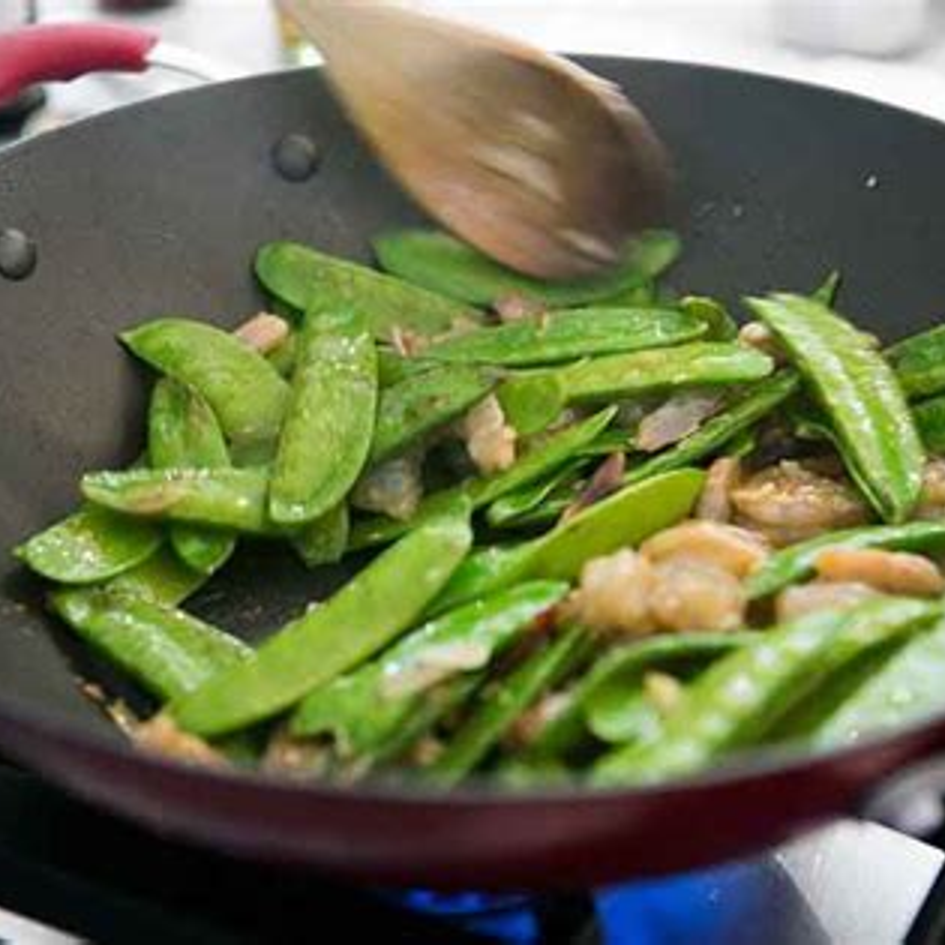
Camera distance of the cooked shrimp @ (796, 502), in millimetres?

678

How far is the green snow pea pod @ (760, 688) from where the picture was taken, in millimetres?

559

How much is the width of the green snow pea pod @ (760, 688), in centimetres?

1.6

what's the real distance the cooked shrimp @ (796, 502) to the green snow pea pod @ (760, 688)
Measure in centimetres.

12.6

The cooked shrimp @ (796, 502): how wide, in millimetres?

19

